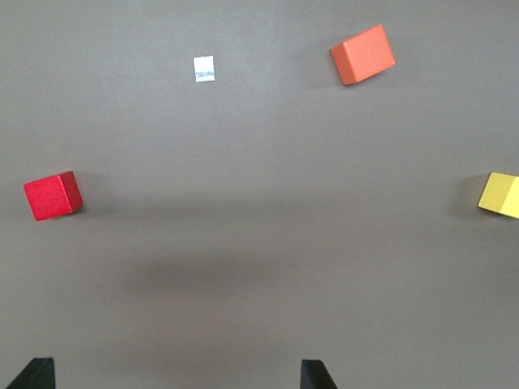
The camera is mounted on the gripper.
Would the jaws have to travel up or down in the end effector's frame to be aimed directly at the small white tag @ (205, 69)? up
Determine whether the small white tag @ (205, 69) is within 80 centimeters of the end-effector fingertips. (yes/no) yes
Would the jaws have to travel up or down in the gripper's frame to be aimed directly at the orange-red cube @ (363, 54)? up
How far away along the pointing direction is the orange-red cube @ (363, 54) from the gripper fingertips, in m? 0.333 meters
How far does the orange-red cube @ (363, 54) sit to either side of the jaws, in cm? 19.1 centimeters right
